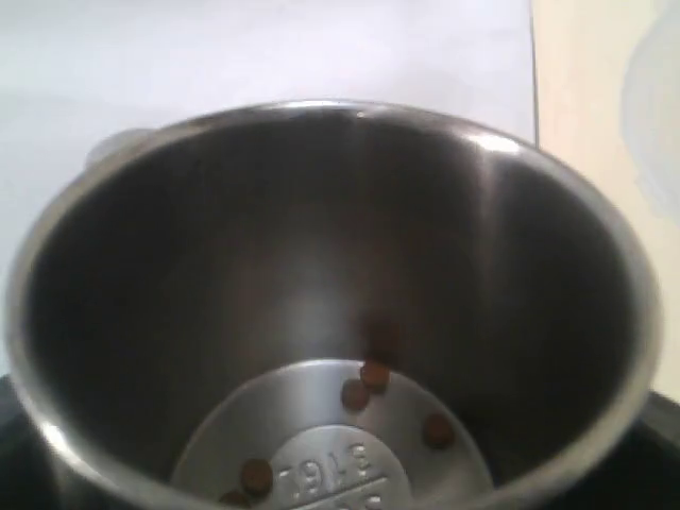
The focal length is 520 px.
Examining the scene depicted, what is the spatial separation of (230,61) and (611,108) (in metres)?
0.275

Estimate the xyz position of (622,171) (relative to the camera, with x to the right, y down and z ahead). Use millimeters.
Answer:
(206, -43, 382)

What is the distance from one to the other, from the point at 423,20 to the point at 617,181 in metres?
0.185

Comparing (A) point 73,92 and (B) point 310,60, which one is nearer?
(A) point 73,92

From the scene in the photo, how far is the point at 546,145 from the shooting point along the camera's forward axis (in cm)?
44.9

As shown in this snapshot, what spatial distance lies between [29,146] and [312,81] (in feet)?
0.592

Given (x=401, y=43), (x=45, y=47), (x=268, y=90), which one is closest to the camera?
(x=45, y=47)

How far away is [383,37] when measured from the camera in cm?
38.1

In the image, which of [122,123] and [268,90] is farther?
[268,90]

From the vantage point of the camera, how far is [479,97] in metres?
0.418

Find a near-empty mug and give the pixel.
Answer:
[319, 266]

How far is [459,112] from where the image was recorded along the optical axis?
0.412 m

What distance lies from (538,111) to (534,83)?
2.3 cm

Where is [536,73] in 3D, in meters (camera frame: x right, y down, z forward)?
(0.167, -0.133, 0.445)

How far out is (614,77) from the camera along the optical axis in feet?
1.250

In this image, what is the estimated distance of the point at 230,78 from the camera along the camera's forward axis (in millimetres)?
344

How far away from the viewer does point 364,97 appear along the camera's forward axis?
380 mm

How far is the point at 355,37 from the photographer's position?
0.373 m
